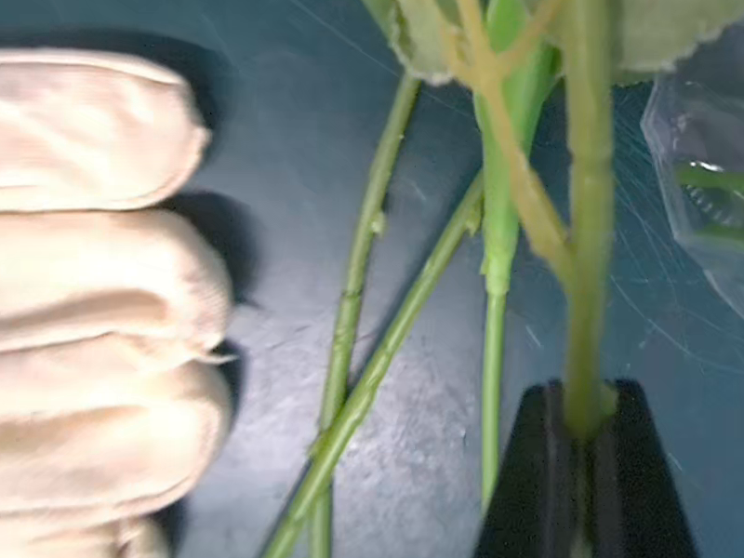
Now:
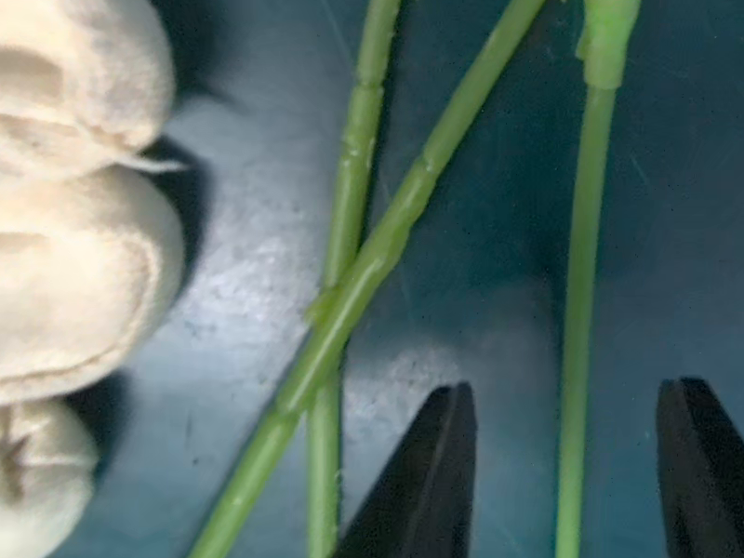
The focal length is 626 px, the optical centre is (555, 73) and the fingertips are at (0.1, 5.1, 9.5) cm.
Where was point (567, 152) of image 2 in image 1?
[479, 336]
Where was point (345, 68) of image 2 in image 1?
[338, 285]
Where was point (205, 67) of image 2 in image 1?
[246, 287]
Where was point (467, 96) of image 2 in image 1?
[413, 299]
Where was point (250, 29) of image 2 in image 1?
[275, 261]
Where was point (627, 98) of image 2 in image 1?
[516, 296]
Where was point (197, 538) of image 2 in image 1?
out of view
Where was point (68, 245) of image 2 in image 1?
[161, 412]
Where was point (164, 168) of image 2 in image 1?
[223, 360]
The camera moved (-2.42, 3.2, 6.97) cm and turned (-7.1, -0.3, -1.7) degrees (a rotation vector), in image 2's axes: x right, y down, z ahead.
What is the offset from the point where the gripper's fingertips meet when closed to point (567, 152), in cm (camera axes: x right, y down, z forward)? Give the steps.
Same point in image 1: (479, 336)
Lens distortion: small, but non-square pixels can throw off triangulation
Depth: about 12.2 cm
Right of the camera = (x - centre x) * depth / focal length = (567 - 555) * 12.2 / 626 = 0.2 cm
Down from the camera = (y - centre y) * depth / focal length = (152 - 73) * 12.2 / 626 = 1.5 cm
From the fingertips = (right, down, depth) - fingertips = (0.2, 1.5, 12.2) - (0.1, 5.1, 9.5) = (0.1, -3.6, 2.7) cm
Between the fingers? no
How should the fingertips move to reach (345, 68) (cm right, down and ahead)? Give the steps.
Same point in image 1: (338, 285)
Lens distortion: small, but non-square pixels can throw off triangulation
Depth: about 11.1 cm
Right of the camera = (x - centre x) * depth / focal length = (345 - 555) * 11.1 / 626 = -3.7 cm
Down from the camera = (y - centre y) * depth / focal length = (68 - 73) * 11.1 / 626 = -0.1 cm
From the fingertips = (right, down, depth) - fingertips = (-3.7, -0.1, 11.1) - (0.1, 5.1, 9.5) = (-3.8, -5.2, 1.6) cm
Between the fingers? no
